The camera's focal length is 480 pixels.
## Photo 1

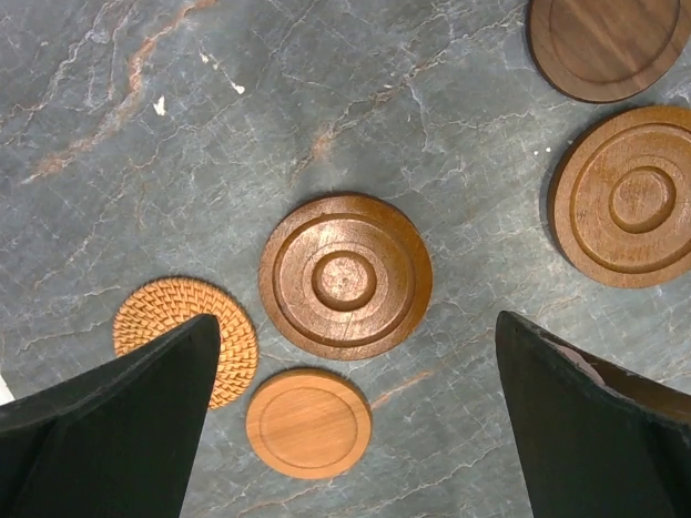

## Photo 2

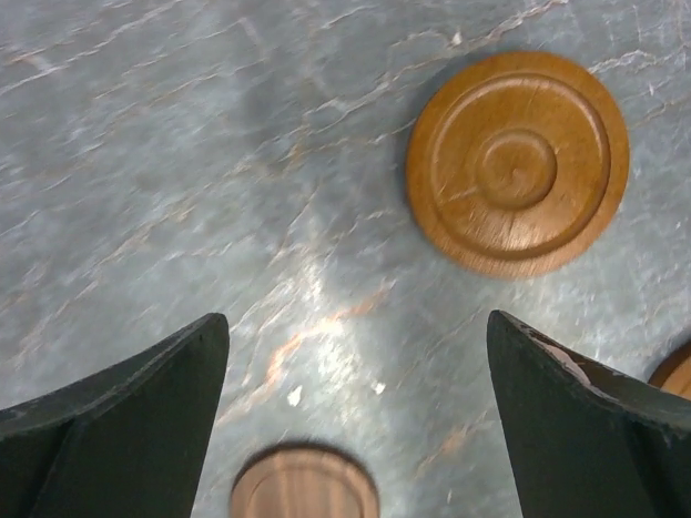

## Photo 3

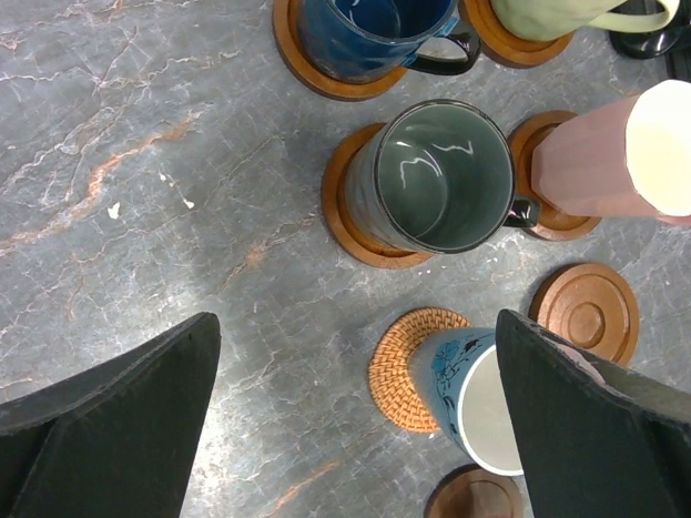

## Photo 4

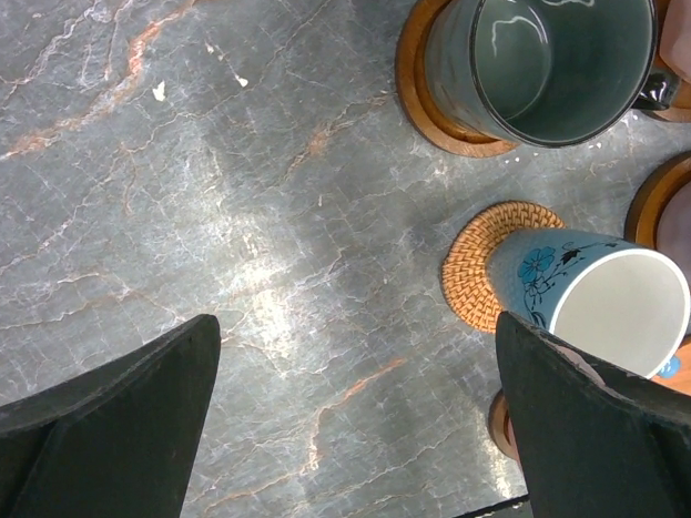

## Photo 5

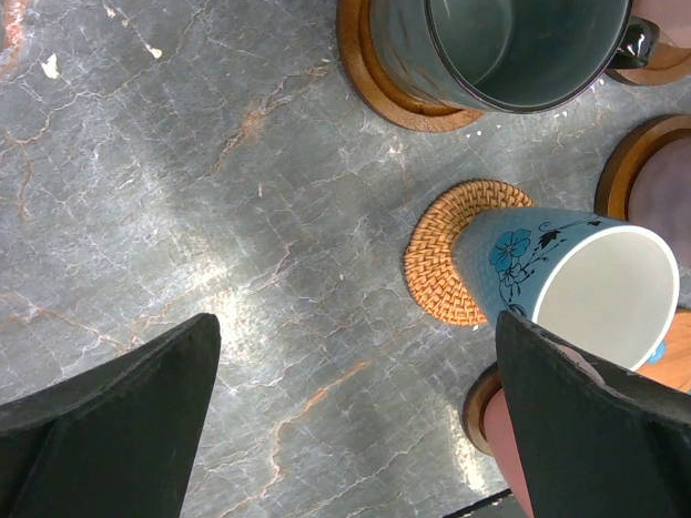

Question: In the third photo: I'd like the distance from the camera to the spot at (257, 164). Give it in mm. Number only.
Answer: 345

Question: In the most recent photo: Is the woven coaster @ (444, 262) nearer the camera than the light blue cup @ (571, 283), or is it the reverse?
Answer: light blue cup

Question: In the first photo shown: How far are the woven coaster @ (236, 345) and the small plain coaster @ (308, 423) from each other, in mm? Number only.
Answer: 76

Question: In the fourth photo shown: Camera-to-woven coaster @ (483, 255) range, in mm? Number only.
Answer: 333

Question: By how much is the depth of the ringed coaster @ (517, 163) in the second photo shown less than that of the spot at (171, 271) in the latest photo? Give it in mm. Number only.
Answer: 41

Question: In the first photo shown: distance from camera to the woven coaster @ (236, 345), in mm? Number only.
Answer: 323

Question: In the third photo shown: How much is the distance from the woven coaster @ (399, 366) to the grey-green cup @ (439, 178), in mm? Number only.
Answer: 147

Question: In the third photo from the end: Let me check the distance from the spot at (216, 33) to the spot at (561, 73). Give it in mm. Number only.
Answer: 284

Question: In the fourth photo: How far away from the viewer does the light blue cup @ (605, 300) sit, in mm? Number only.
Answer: 270

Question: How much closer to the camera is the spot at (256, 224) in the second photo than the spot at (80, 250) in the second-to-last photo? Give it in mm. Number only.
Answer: 51

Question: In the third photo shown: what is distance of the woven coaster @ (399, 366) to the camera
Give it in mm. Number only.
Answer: 368

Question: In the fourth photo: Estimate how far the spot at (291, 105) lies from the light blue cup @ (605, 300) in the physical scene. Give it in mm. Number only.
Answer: 218

